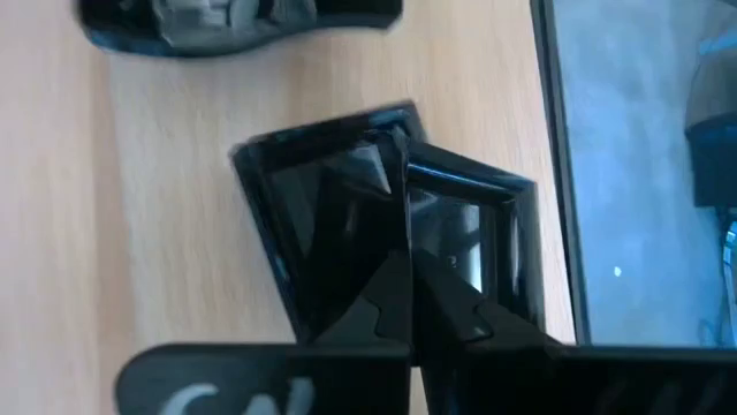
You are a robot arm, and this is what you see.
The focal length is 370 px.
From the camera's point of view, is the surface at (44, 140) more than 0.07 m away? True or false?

true

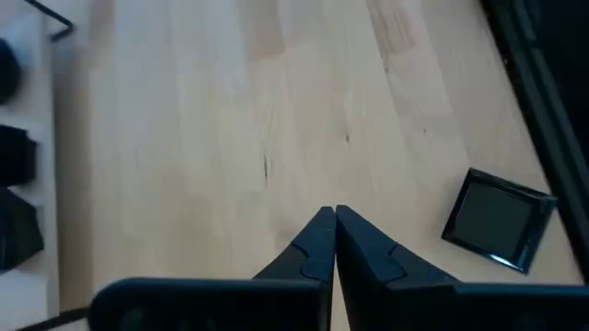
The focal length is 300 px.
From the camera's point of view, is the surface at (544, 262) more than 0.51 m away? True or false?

false

